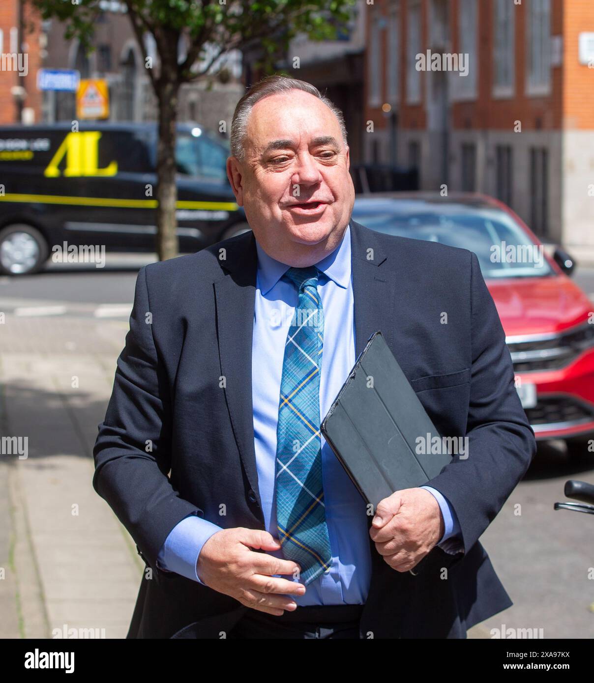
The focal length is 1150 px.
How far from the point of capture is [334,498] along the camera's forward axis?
2303 mm

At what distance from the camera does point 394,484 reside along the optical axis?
2.23 m

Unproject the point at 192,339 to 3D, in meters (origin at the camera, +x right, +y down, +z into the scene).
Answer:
(-0.22, 0.00, 2.40)

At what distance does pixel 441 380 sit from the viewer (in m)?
2.35

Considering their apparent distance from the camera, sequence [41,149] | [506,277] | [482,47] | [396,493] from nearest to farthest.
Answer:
[396,493] → [506,277] → [41,149] → [482,47]

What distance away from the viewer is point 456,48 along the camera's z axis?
30094 millimetres

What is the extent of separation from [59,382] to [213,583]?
7.65 metres

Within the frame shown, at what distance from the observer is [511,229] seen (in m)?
8.23

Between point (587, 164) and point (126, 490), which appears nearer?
point (126, 490)

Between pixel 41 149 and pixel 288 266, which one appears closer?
pixel 288 266

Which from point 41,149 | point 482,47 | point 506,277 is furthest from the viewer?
point 482,47

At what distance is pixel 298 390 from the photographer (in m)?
2.34

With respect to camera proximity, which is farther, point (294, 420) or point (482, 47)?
point (482, 47)

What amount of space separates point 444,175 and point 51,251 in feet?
51.6

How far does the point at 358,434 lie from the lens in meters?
2.18

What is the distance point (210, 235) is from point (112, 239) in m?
1.54

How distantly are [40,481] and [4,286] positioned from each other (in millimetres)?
10575

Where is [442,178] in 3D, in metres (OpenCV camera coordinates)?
(3.99, -4.46, 31.59)

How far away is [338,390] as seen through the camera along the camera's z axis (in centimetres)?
236

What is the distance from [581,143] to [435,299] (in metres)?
21.1

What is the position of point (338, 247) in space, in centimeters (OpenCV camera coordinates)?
(9, -20, 245)

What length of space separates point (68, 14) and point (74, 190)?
10309 millimetres

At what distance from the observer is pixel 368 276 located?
2.44 metres
